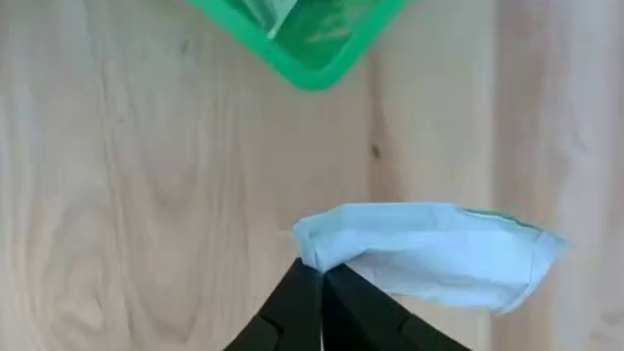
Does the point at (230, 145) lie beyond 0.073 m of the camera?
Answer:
Yes.
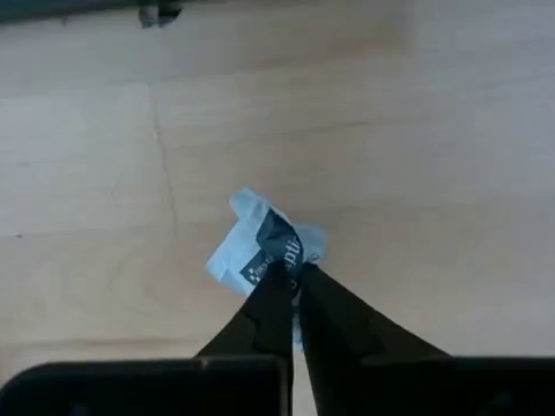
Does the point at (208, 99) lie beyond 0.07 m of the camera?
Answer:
Yes.
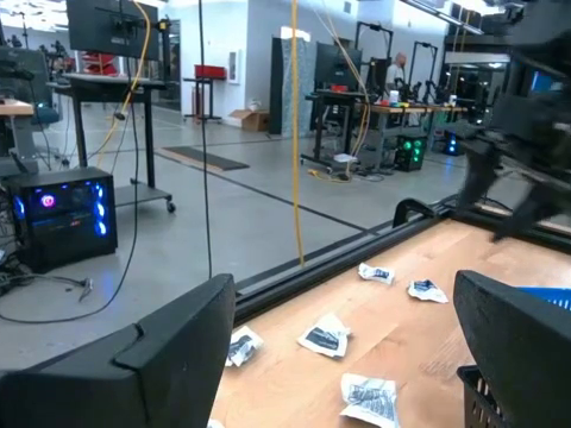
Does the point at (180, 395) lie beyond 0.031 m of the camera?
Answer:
Yes.
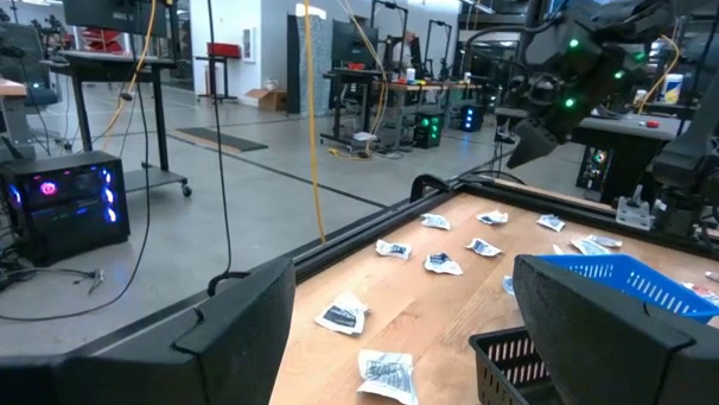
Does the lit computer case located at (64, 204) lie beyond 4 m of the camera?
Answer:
No.
